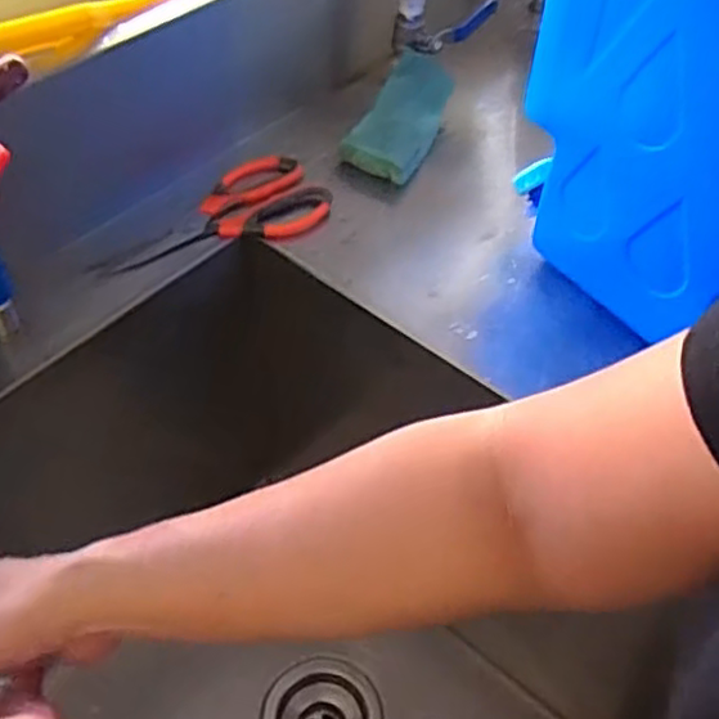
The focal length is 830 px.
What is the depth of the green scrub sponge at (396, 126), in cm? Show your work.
Opposite edges: (440, 55), (362, 175)
Physical span ≈ 13.5 cm
Apparent span = √((440 - 362)² + (175 - 55)²) = 143 px
Depth = focal length × physical span / apparent span = 830 × 13.5 / 143 = 78.4 cm
